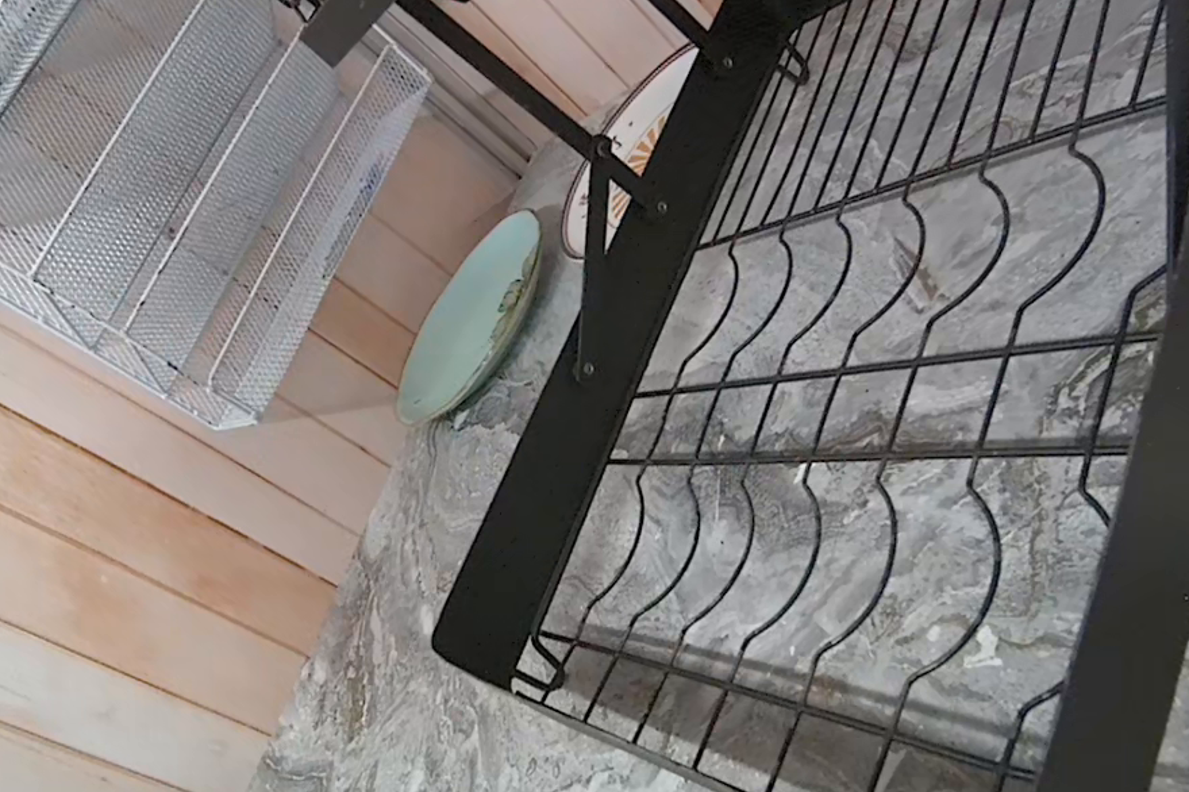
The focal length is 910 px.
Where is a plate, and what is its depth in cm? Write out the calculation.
Position in the image: (481, 312)
Edges: (410, 425), (537, 220)
Span in pixels = √((537 − 410)² + (425 − 220)²) = 241 px
Actual span ≈ 19.5 cm
Distance from the camera = focal length × actual span / span in pixels = 910 × 19.5 / 241 = 73.6 cm
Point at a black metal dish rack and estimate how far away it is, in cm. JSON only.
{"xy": [832, 565], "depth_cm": 35.5}
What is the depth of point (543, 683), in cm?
44.9
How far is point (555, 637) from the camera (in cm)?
44.9
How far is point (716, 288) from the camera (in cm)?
50.1
